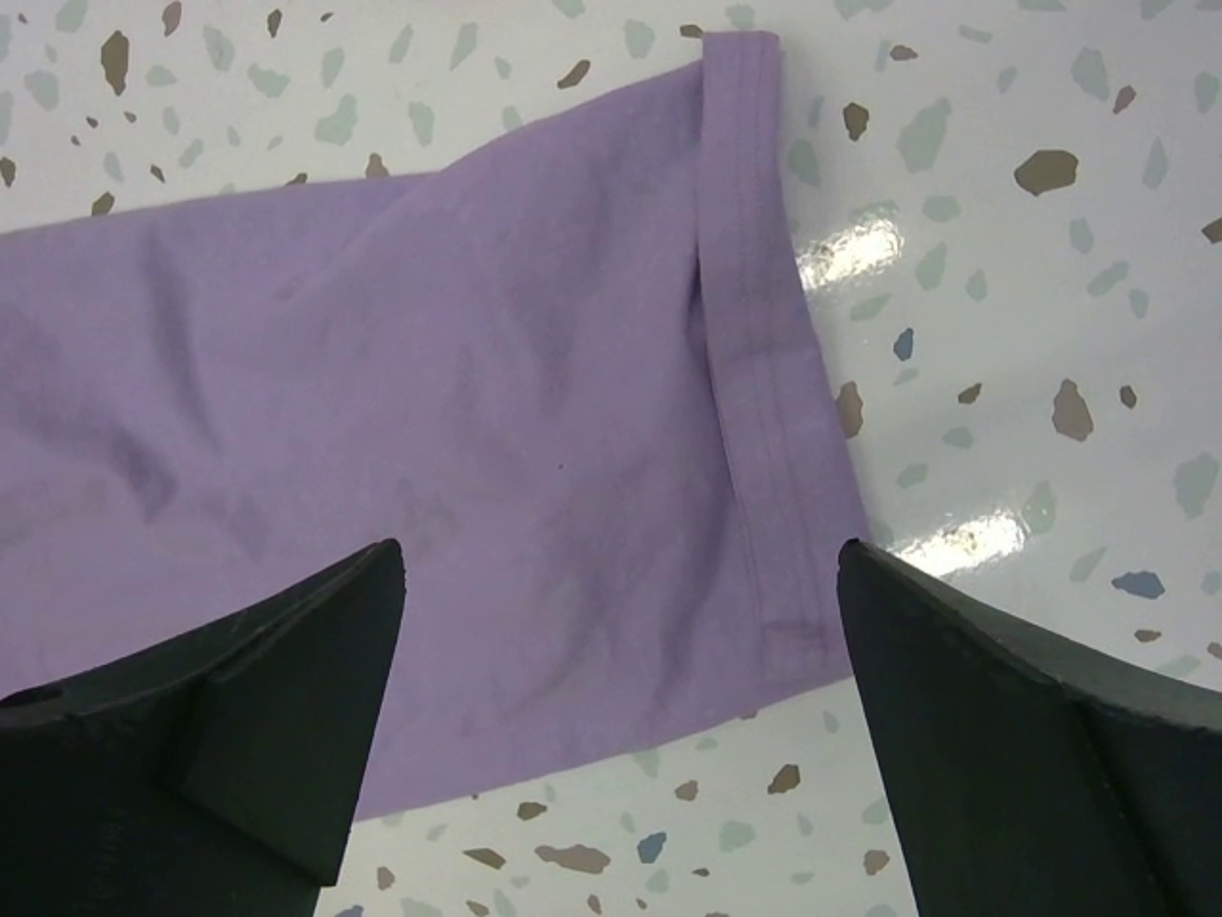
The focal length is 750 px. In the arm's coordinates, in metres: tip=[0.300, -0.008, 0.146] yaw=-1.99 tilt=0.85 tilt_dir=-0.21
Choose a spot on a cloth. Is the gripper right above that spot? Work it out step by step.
Cloth: pixel (527, 362)
Where the gripper would land: (706, 502)
Gap right in the picture: about -0.068 m
Gap up in the picture: about 0.053 m
Picture right, in the arm's axes = (cos(yaw), sin(yaw)) = (cos(-1.99), sin(-1.99)) = (-0.407, -0.913)
Picture up, in the arm's axes = (-sin(yaw), cos(yaw)) = (0.913, -0.407)
Move = gap right * picture right + gap up * picture up = -0.068 * (-0.407, -0.913) + 0.053 * (0.913, -0.407) = (0.076, 0.041) m
New position = tip + move = (0.300, -0.008) + (0.076, 0.041) = (0.376, 0.033) m
Length of the move = sqrt(0.076^2 + 0.041^2) = 0.086 m
Lined up (within 0.02 m)? 0.086 >= 0.02, so no
